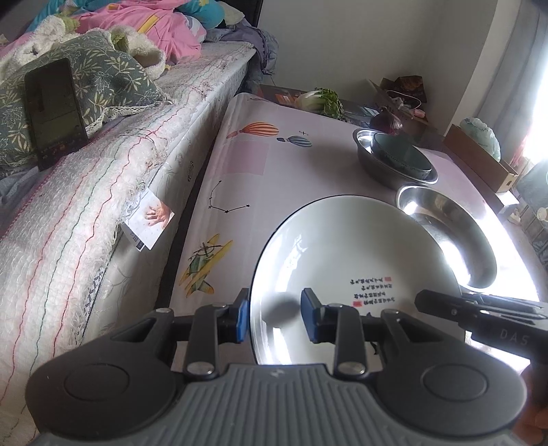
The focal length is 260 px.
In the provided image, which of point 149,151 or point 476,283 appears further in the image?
point 476,283

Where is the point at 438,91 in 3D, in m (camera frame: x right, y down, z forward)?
(1.150, -1.013, 1.325)

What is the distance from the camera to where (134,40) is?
377 millimetres

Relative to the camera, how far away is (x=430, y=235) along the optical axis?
0.19 m

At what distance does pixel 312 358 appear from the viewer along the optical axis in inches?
5.75

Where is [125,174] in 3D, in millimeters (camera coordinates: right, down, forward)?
(-134, -53, 194)

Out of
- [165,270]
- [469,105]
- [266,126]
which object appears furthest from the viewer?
[469,105]

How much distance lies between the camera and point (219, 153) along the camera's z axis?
39.4cm

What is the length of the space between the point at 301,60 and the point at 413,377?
200.2 centimetres

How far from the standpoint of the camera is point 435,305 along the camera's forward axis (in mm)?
165

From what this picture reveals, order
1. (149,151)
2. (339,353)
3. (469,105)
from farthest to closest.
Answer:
(469,105), (149,151), (339,353)

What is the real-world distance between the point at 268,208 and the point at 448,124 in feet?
5.46

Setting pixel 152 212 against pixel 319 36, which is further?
pixel 319 36

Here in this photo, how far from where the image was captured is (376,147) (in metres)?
0.37

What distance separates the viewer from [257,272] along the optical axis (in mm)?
148

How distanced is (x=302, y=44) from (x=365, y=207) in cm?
185.3

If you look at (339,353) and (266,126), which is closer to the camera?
(339,353)

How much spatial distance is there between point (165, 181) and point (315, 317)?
1.107 ft

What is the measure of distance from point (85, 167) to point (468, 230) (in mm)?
504

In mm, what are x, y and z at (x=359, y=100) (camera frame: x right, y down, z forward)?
(664, -1066, 1759)

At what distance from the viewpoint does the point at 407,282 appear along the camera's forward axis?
0.19 metres

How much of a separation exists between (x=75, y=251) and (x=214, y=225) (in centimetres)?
15.4

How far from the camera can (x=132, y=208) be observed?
0.21 metres
